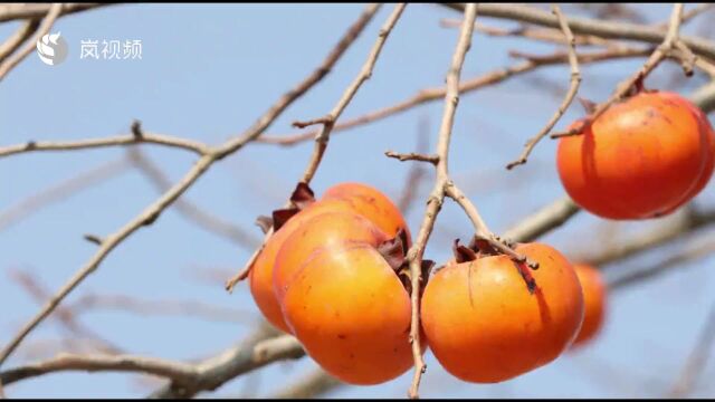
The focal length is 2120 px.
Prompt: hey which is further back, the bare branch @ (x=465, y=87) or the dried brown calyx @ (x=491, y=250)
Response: the bare branch

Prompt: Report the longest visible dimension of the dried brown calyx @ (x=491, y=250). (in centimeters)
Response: around 3.7 cm

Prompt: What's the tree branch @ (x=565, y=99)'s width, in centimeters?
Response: around 0.4 cm

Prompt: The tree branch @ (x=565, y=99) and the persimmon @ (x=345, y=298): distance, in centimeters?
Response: around 17.3 cm

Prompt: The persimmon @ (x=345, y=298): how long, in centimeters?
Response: around 7.1 cm

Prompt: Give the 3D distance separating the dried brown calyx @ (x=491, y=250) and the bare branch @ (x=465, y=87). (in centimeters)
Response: around 40.6 cm

